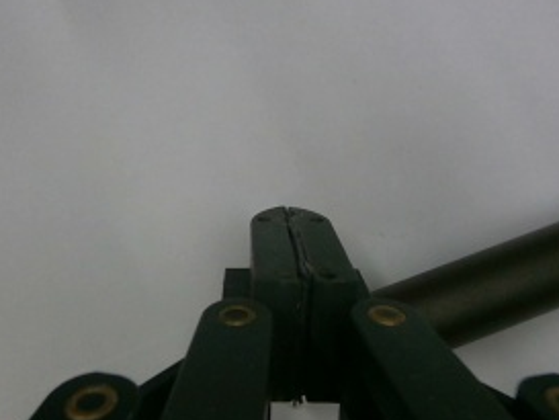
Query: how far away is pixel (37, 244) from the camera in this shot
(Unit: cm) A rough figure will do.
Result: 13 centimetres
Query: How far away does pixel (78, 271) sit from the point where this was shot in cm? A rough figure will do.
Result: 13 centimetres
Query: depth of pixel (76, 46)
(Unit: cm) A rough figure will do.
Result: 15 centimetres
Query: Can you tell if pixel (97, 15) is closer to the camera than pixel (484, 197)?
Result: no
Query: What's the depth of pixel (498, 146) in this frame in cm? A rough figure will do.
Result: 13 centimetres
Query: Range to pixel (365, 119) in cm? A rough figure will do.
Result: 13 centimetres
